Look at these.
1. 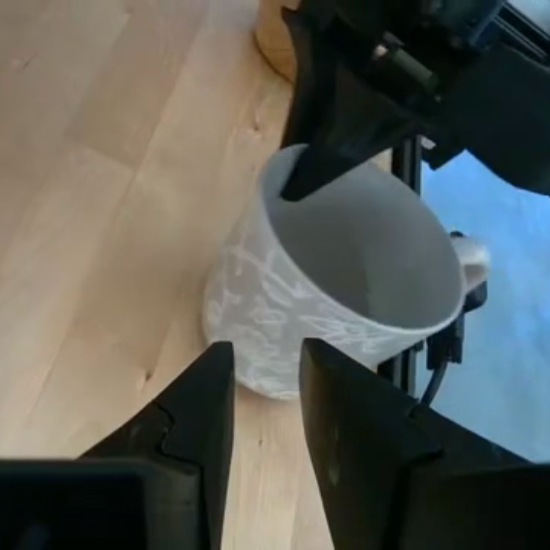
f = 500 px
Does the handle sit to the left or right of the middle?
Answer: right
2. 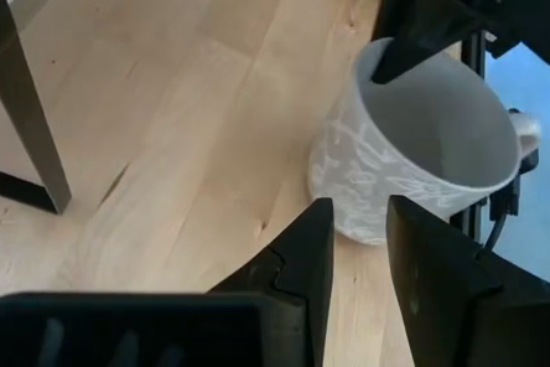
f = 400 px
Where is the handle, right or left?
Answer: right
